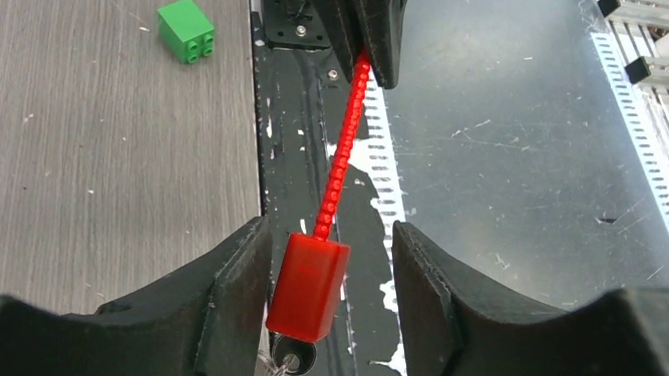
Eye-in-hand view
Input: In this wrist-cam shot, is the small metal key seen at (x=288, y=363) on the left or the right side of the fingers?
Output: Left
